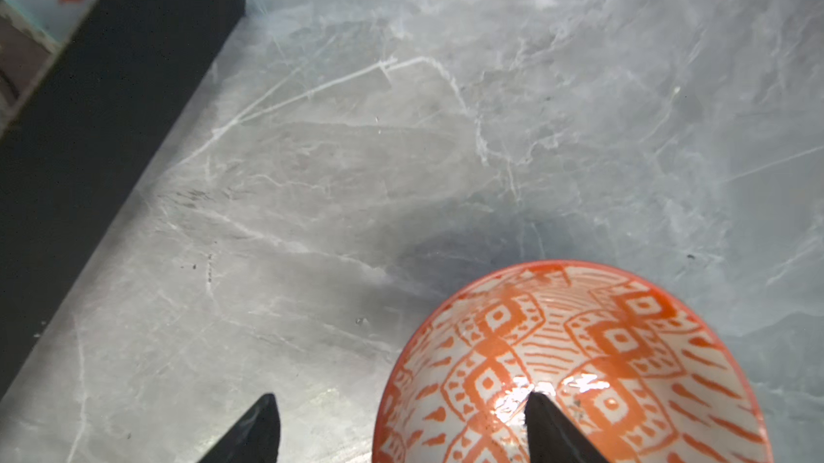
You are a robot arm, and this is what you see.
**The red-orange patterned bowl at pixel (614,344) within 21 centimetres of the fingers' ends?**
yes

